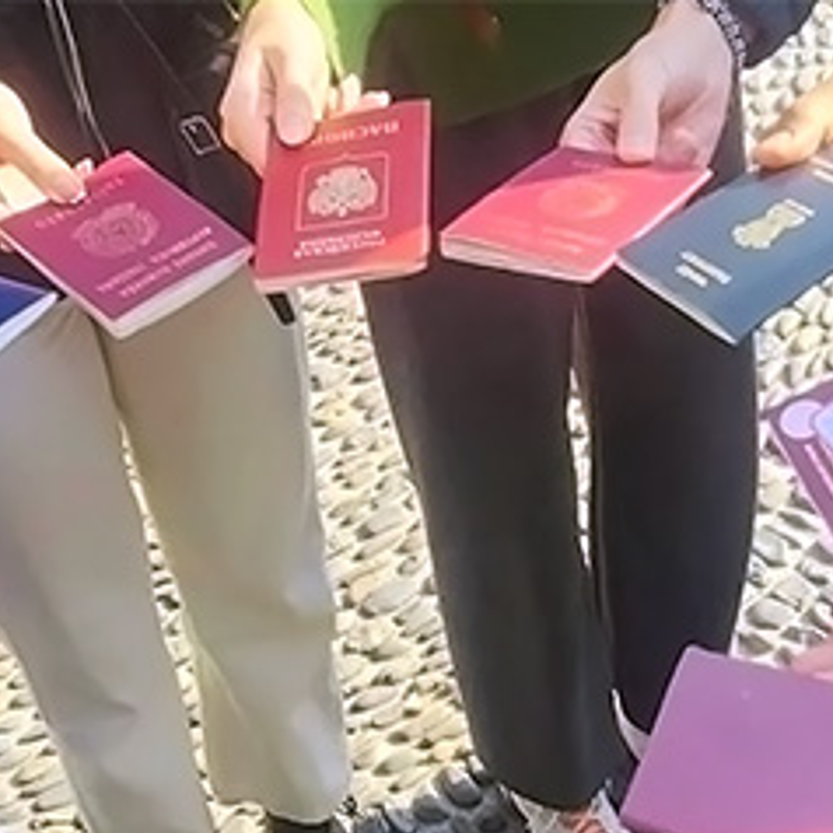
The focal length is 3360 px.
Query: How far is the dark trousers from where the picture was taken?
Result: about 3.13 metres
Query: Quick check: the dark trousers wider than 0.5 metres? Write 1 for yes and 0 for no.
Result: 0
